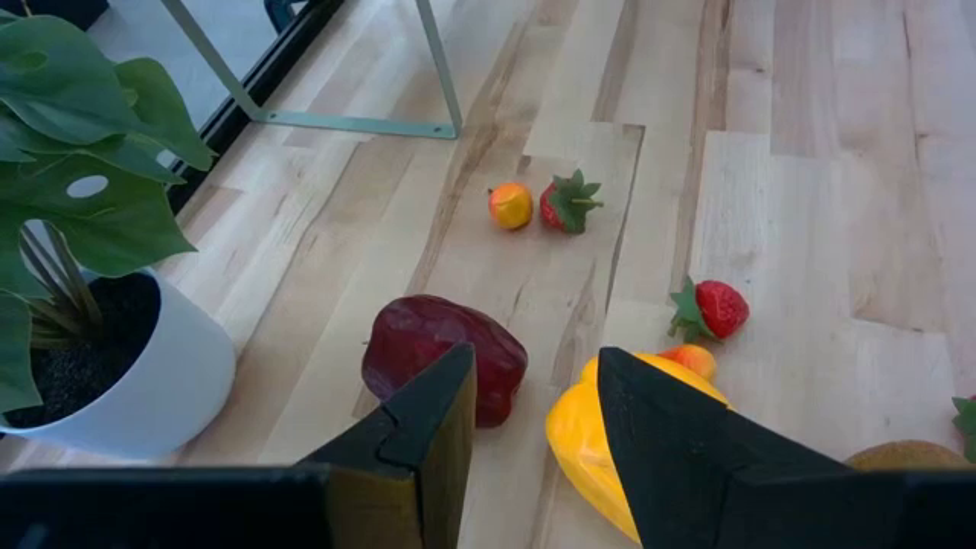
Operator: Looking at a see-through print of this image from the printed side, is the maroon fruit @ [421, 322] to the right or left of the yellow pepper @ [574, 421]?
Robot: left
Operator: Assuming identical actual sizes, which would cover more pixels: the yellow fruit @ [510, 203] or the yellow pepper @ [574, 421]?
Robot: the yellow pepper
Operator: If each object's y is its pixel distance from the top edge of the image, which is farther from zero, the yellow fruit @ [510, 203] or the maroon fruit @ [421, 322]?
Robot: the maroon fruit
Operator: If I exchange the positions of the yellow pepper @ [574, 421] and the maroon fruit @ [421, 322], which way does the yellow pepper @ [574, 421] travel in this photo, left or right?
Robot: left
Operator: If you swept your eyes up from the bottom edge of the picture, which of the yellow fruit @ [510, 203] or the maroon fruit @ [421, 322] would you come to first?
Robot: the maroon fruit
